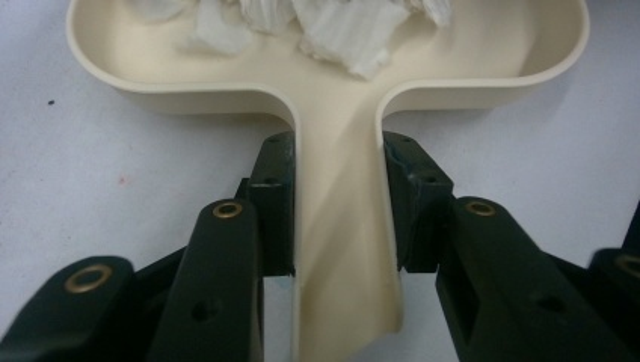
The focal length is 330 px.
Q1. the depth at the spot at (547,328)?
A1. 1.8 inches, roughly.

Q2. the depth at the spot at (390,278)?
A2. 3.5 inches, roughly.

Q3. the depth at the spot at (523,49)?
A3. 4.5 inches, roughly.

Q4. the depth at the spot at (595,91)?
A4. 5.4 inches, roughly.

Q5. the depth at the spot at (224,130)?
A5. 5.1 inches, roughly.

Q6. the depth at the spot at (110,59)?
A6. 4.3 inches, roughly.

